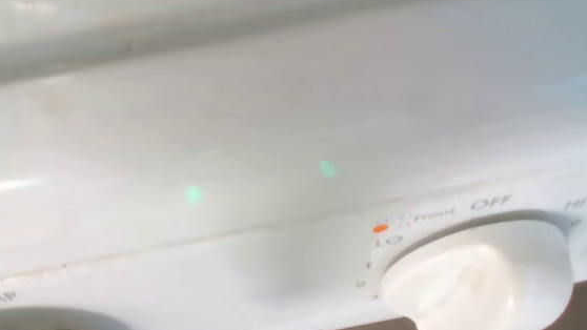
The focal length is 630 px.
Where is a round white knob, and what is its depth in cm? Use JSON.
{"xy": [479, 288], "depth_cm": 15.4}
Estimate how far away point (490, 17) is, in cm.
11.9
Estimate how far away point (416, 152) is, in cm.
13.0
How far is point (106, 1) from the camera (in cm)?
12.9
